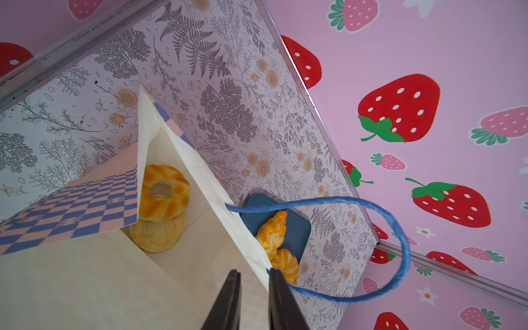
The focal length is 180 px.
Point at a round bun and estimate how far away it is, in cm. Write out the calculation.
Pixel: (160, 208)
Edge pixels: (161, 222), (169, 166)
Apparent size = sqrt((169 - 161)^2 + (222 - 166)^2) = 57 px
Real size ≈ 9.5 cm
Depth = focal length * real size / apparent size = 180 * 9.5 / 57 = 30.0 cm
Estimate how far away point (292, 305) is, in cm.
6.8
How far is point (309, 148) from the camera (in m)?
0.563
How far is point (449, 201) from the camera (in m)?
0.511
